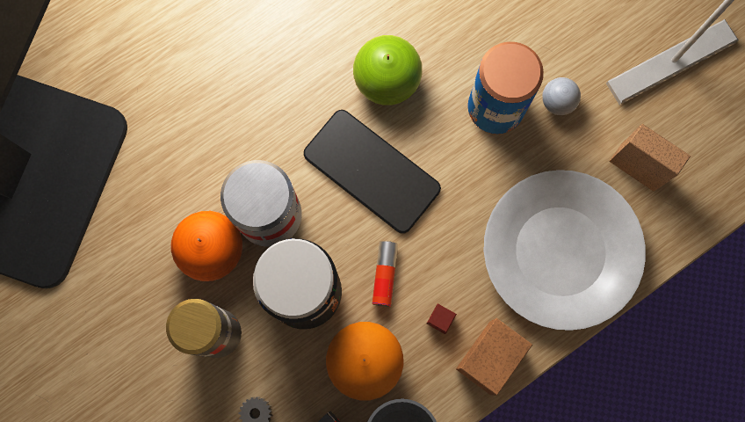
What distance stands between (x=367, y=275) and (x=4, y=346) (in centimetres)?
40.8

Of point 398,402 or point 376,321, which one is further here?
point 376,321

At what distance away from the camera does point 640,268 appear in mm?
942

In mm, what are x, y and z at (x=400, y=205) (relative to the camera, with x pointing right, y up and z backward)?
(31, 6, -973)

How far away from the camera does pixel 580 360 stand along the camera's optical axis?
166.9cm

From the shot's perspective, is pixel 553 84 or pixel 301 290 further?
pixel 553 84

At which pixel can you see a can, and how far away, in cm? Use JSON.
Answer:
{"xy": [504, 87], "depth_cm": 88.0}

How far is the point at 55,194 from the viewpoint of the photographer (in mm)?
976

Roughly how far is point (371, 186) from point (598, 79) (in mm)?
296

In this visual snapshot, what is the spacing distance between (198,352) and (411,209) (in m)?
0.29

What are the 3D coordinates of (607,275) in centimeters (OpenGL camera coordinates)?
(26.0, -7.2, -95.8)

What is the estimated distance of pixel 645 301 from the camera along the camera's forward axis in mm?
1690

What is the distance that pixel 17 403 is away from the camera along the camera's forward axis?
94.1 centimetres

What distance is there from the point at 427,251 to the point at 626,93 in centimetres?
29.3

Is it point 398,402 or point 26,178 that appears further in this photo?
point 26,178

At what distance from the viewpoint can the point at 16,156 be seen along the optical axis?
3.124ft

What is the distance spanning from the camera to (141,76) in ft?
3.32

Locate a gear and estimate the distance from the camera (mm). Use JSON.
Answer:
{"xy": [256, 404], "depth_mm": 920}

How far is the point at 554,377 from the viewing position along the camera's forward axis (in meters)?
1.66
